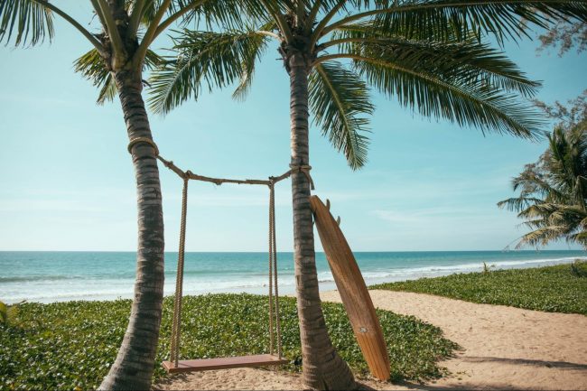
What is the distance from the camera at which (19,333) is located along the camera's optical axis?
6.65 metres

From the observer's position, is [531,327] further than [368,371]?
Yes

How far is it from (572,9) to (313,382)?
15.7 ft

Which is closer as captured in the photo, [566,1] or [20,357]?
[566,1]

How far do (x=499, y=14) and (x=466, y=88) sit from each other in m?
1.43

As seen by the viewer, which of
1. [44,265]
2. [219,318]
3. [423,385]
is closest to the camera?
[423,385]

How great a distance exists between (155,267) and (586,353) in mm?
6824

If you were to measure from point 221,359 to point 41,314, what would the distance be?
6.76 m

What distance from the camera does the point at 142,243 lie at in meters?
3.30

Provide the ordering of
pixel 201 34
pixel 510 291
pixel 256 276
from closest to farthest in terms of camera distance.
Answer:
pixel 201 34 → pixel 510 291 → pixel 256 276

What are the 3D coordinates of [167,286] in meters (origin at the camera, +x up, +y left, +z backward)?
(-5.56, 7.68, -23.66)

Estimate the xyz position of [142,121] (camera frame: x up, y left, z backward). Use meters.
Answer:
(0.70, 1.42, -3.65)

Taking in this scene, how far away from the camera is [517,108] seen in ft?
19.1

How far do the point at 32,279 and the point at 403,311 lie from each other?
101ft

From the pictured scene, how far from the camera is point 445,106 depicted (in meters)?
6.07

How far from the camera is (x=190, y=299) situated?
11.1 m

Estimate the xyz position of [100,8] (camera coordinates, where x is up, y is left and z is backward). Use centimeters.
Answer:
(175, 180, -363)

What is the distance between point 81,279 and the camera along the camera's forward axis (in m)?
31.6

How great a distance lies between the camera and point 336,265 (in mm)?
4543

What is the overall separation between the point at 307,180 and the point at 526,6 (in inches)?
127

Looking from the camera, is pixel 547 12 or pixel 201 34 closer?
pixel 547 12

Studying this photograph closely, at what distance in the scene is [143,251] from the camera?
10.7ft

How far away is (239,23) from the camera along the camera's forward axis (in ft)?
17.6
